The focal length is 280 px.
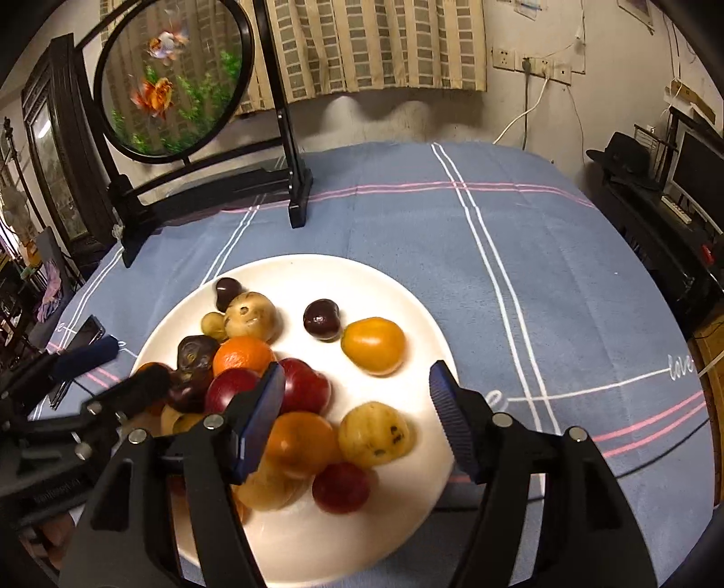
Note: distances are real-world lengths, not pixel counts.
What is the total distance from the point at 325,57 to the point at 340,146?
1.149 feet

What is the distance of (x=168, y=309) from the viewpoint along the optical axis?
0.267 metres

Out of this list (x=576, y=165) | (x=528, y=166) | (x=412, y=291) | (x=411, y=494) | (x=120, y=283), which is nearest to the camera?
(x=411, y=494)

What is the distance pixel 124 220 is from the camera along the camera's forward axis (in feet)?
1.179

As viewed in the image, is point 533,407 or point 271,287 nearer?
point 533,407

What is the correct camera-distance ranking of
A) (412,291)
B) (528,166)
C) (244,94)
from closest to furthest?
(412,291) < (244,94) < (528,166)

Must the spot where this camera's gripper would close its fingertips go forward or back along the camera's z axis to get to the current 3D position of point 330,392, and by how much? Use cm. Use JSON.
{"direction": "forward", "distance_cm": 3.8}

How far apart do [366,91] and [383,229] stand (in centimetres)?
77.0

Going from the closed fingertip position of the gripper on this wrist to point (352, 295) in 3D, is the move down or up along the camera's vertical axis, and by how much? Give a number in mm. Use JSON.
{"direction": "up", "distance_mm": 37}

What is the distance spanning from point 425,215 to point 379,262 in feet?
0.294

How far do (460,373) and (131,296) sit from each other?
0.415 meters

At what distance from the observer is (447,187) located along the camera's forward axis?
0.336m

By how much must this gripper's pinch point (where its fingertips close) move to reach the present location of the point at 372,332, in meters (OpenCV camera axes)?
(0.008, -0.014, 0.041)

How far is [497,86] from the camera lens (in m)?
0.667

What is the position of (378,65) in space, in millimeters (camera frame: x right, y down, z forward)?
(62, -694, 628)

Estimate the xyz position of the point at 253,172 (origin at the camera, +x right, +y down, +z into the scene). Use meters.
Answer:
(-0.155, -0.182, 0.363)

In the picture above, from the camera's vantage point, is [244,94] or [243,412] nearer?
[243,412]

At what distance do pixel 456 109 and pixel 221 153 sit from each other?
32.19 inches

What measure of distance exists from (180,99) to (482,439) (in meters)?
0.472

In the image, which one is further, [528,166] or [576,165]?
[576,165]

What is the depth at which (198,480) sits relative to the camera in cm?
4.8

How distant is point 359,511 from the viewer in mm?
124

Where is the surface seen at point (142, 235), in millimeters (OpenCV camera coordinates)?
(-411, -113, 404)

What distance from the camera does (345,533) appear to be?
11.3 centimetres

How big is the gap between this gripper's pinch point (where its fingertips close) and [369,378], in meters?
0.059

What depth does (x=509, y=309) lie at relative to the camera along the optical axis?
0.203m

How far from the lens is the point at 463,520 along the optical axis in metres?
0.111
